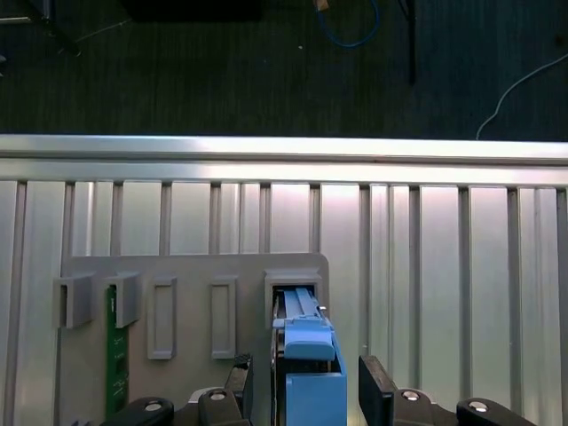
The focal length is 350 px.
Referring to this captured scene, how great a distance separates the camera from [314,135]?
1.112 m

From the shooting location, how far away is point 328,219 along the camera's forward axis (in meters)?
0.279

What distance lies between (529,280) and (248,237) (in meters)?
0.227

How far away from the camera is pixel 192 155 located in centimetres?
28.4

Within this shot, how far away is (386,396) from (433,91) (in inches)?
47.49

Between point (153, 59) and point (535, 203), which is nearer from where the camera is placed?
point (535, 203)

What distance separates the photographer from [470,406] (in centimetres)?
9.9

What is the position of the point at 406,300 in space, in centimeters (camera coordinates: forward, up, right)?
(27.5, -6.5, 9.6)

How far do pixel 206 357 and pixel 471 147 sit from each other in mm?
265

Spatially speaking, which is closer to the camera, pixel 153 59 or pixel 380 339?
pixel 380 339

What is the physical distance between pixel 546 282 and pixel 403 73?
1.015 meters

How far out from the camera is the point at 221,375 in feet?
0.866

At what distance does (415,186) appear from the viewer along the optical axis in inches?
11.09

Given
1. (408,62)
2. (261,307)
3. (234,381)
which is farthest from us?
(408,62)

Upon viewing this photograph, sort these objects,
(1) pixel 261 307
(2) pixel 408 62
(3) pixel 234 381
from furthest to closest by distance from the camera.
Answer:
(2) pixel 408 62 → (1) pixel 261 307 → (3) pixel 234 381

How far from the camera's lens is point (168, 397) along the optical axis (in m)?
0.264

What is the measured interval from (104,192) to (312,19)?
109.0cm

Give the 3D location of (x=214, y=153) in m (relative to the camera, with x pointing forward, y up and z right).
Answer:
(0.282, 0.052, -0.056)

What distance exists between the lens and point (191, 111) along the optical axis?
1.118m

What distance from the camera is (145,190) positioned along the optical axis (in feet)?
0.919

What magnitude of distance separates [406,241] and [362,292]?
2.08 inches

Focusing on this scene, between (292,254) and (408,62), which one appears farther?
(408,62)

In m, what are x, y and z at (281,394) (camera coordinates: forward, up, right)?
(0.122, -0.062, -0.001)
